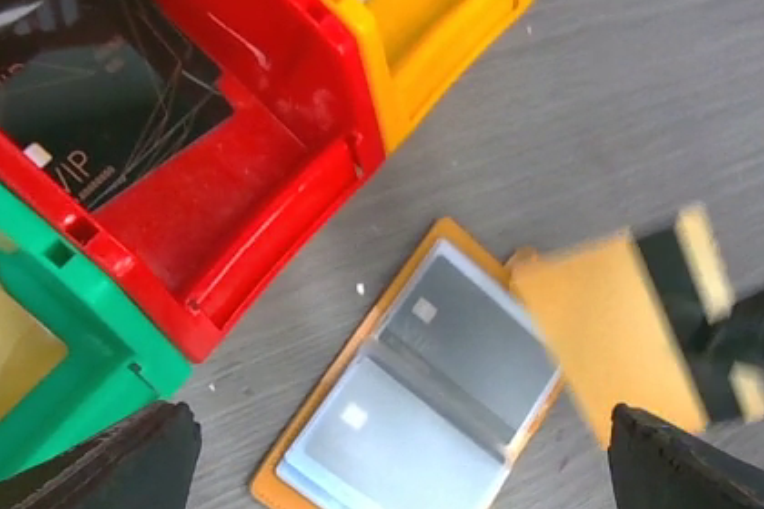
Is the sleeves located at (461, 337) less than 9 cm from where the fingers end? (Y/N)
N

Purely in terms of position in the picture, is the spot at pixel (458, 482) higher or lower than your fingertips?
lower

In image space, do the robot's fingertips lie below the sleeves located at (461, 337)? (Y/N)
Y

